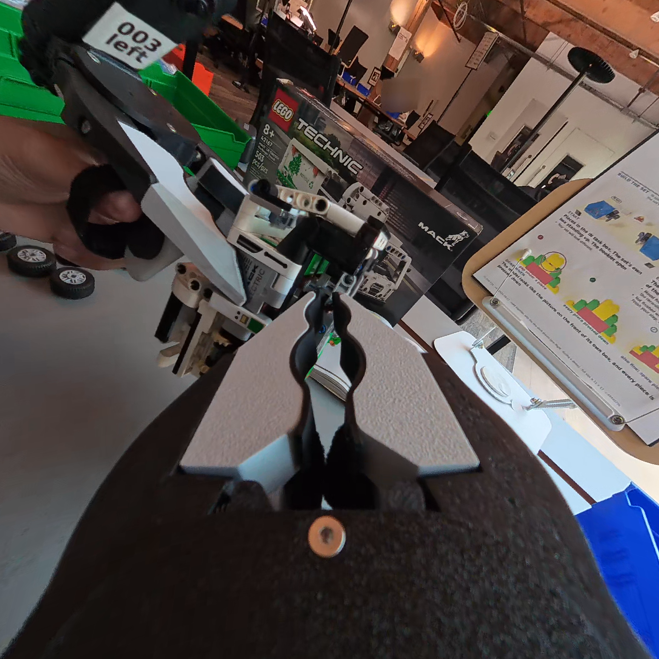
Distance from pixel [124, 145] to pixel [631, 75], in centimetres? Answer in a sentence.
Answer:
The Euclidean distance from pixel [631, 75] to pixel [124, 145] measures 762.8 centimetres.
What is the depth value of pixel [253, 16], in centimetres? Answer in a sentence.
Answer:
Pixel [253, 16] appears at a camera distance of 384.9 centimetres.
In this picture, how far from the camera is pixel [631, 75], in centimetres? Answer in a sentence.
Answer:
Pixel [631, 75] appears at a camera distance of 465.0 centimetres.
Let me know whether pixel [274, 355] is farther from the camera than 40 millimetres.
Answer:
yes
